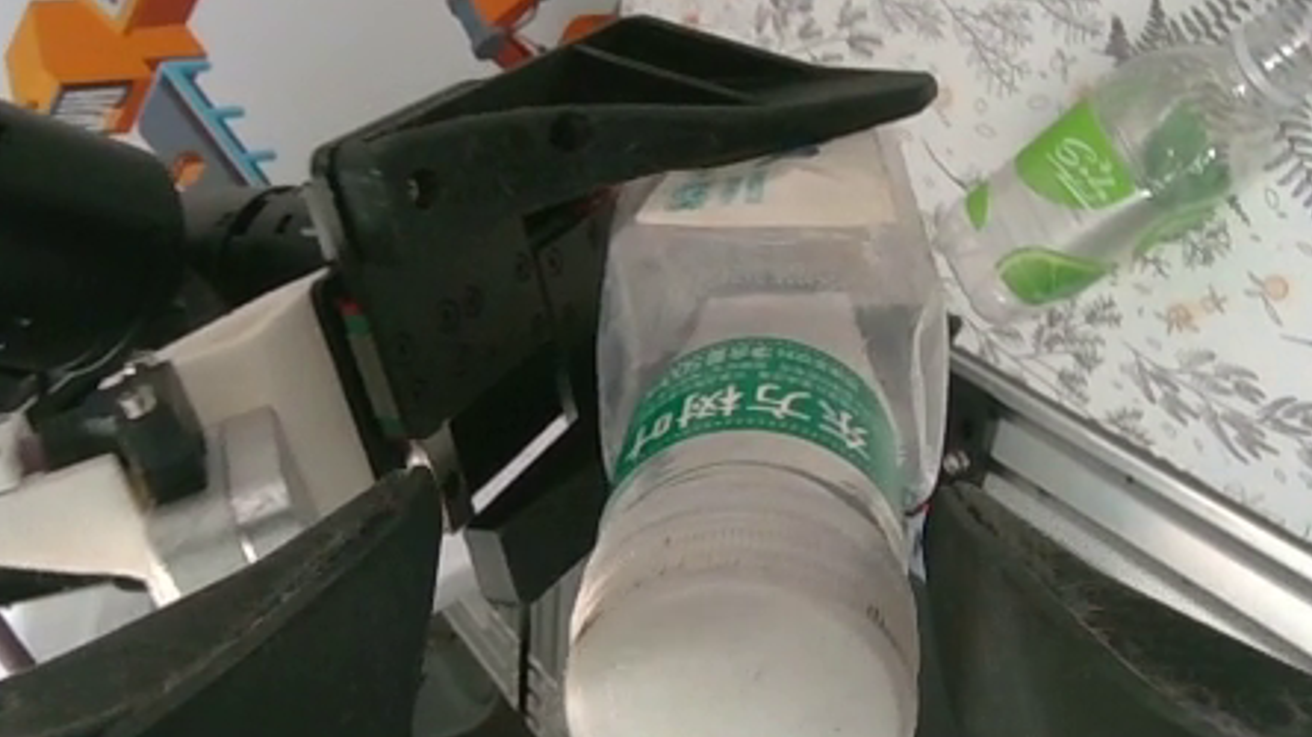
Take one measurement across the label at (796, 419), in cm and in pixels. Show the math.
True size ~ 3.5 cm
Edges: (642, 405), (891, 428)
Apparent size = sqrt((891 - 642)**2 + (428 - 405)**2) = 250 px
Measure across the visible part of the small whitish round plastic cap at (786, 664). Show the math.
True size ~ 3.7 cm
Edges: (567, 664), (915, 664)
Apparent size = 915 - 567 = 348 px
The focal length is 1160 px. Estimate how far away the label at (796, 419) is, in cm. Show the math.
Depth = focal length * true size / apparent size = 1160 * 3.5 / 250 = 16.2 cm
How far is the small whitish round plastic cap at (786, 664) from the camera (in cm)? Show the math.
Depth = focal length * true size / apparent size = 1160 * 3.7 / 348 = 12.3 cm
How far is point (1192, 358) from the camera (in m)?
0.466
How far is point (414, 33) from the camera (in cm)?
74.3
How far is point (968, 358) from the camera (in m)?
0.567
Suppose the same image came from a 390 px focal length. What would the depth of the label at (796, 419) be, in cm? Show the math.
Depth = focal length * true size / apparent size = 390 * 3.5 / 250 = 5.5 cm
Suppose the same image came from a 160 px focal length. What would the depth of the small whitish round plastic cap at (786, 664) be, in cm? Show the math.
Depth = focal length * true size / apparent size = 160 * 3.7 / 348 = 1.7 cm
